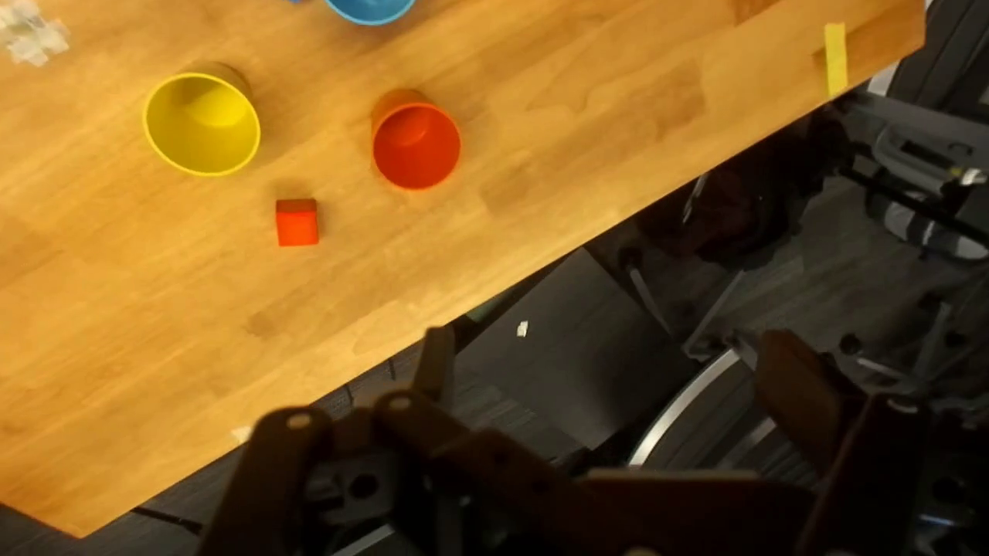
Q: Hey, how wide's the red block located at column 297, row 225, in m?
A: That'd be about 0.038 m.
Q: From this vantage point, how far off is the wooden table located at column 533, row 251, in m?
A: Estimated at 0.671 m.
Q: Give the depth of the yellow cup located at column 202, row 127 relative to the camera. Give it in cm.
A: It's roughly 49.1 cm from the lens.
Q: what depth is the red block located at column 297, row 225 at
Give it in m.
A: Roughly 0.539 m.
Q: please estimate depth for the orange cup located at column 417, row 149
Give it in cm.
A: The orange cup located at column 417, row 149 sits about 54.7 cm away.
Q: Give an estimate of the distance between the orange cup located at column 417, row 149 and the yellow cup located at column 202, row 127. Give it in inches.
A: Straight line: 7.4 in.
